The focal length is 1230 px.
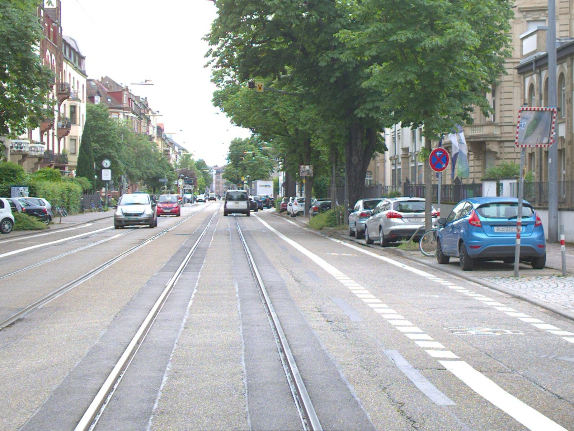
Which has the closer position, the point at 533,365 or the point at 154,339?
the point at 533,365

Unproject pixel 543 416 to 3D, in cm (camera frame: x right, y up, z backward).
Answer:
(179, -139, -859)

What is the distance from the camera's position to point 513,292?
65.7 ft

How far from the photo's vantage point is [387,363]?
11.2 m

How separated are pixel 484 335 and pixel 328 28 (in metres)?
36.9

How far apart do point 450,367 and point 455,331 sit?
3031 millimetres

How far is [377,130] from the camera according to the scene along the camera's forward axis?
52390 mm

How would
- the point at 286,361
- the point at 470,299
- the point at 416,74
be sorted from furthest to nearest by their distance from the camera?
the point at 416,74 > the point at 470,299 > the point at 286,361

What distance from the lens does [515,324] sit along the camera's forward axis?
1504 centimetres

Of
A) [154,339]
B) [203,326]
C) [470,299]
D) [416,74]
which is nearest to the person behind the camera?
[154,339]

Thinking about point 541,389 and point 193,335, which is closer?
point 541,389

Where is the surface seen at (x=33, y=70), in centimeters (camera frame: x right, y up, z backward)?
(-1012, 576, -4906)

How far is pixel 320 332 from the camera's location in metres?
13.5

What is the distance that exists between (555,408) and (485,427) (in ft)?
3.88

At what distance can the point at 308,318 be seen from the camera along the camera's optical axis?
588 inches

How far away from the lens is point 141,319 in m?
14.6

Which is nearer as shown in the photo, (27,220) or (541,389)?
(541,389)

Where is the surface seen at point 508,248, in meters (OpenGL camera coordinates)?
(4.33, -0.65, -24.06)

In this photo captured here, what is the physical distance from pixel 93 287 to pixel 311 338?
7.17 metres

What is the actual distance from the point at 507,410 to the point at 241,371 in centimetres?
247

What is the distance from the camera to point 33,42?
1903 inches

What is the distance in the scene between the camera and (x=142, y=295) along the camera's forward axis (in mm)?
17741

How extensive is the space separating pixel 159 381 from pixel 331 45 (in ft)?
135
